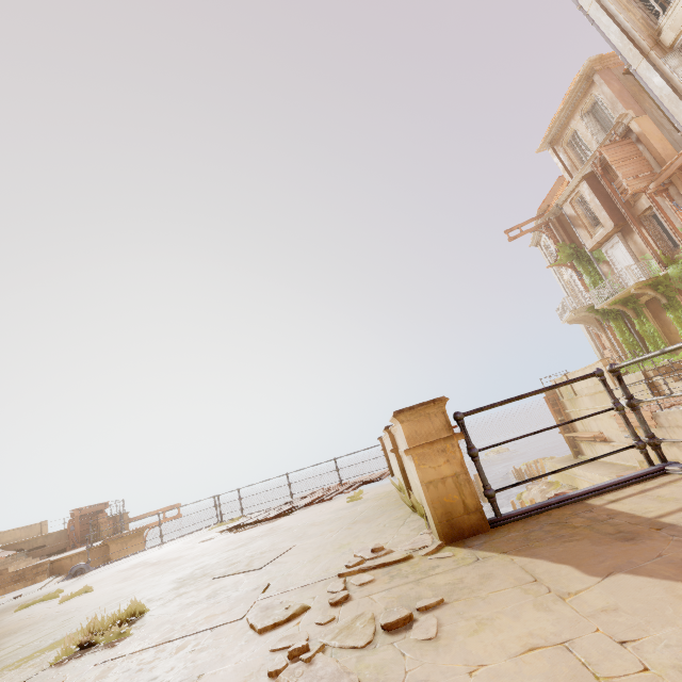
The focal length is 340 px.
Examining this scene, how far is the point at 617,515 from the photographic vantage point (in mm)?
2436

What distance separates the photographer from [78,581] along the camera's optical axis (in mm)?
8531

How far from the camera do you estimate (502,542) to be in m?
2.58

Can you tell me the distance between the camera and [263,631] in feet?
7.61

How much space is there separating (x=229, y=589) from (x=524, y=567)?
120 inches

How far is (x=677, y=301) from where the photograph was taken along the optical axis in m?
18.8

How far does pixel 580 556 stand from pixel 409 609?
1053mm

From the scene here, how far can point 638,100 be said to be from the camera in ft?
61.6

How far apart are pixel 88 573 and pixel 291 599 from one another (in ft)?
34.1

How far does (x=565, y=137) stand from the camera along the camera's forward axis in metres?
23.2

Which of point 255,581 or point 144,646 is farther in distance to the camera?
point 255,581

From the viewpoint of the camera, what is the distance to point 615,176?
2069 cm

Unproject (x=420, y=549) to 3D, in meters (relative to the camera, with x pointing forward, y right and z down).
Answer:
(3.00, 0.70, 1.83)

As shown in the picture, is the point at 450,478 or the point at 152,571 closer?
the point at 450,478

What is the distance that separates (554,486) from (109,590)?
1105 inches

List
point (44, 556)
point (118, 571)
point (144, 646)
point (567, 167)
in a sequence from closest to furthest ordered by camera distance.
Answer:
point (144, 646), point (118, 571), point (44, 556), point (567, 167)

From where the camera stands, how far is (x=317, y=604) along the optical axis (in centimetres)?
251

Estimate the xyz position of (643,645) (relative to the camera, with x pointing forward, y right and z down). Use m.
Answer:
(1.24, 1.10, 1.11)

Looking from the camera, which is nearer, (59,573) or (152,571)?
(152,571)

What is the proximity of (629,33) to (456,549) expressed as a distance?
2078cm

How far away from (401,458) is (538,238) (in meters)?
32.3

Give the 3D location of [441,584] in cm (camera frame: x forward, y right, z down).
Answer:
(221, 65, 158)

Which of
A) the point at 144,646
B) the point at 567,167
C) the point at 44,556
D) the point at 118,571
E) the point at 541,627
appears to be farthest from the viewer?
the point at 567,167
